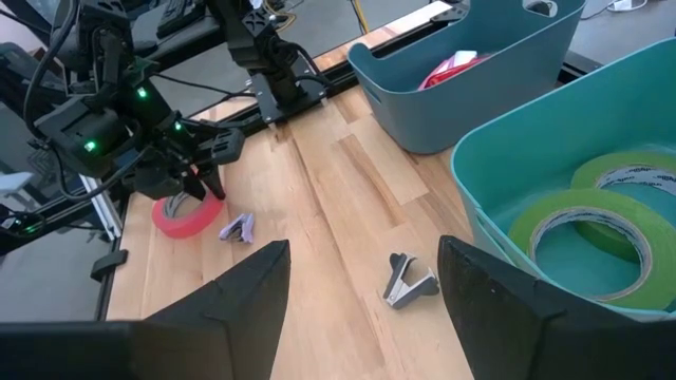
does the gripper need to shift left to line up with the green tape roll located at (589, 205)
no
camera to the green tape roll located at (589, 205) distance pls
[cm] Reply in plain English.
It's about 30.2 cm away.
